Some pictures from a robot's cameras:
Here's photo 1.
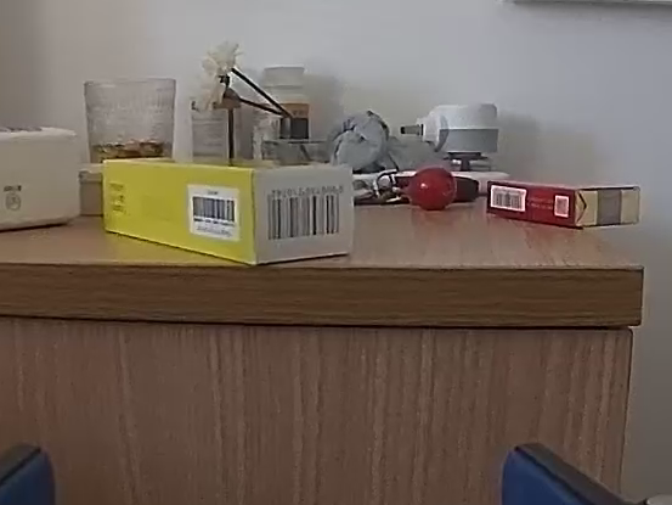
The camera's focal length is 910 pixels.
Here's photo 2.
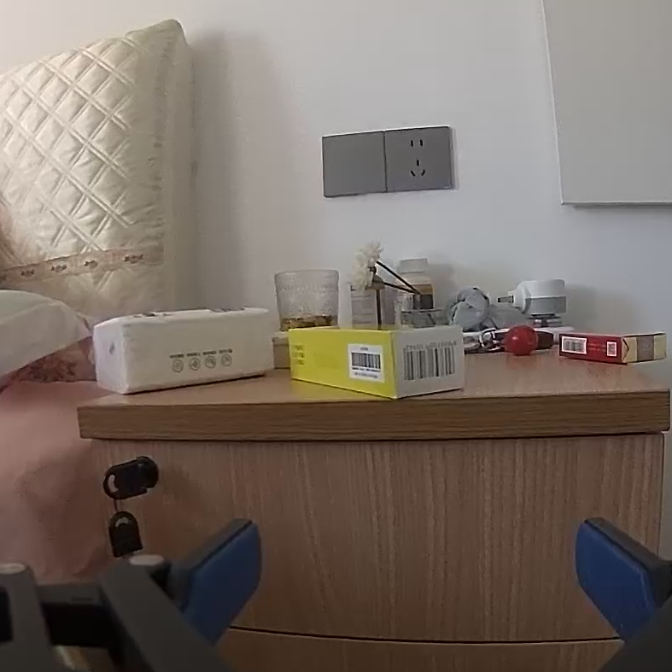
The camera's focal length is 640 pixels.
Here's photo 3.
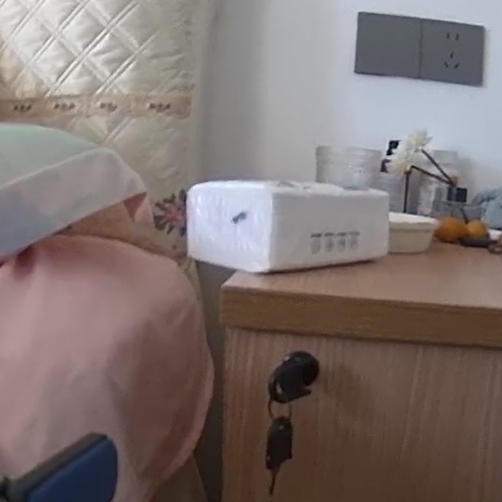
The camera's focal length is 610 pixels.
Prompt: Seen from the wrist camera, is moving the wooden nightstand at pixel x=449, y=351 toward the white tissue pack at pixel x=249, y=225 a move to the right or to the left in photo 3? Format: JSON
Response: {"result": "left"}

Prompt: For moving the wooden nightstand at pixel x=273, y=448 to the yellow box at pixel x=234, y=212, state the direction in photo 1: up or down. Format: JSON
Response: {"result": "up"}

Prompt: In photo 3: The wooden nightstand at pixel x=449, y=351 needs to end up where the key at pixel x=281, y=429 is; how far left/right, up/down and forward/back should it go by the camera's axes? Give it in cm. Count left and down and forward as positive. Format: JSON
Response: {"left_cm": 10.3, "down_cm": 4.5, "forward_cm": -1.1}

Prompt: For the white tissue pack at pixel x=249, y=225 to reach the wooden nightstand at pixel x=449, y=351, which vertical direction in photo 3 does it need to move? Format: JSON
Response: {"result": "down"}

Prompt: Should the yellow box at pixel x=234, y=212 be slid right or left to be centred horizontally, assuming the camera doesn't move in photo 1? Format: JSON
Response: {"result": "right"}

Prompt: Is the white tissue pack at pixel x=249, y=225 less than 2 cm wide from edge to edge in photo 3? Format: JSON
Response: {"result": false}

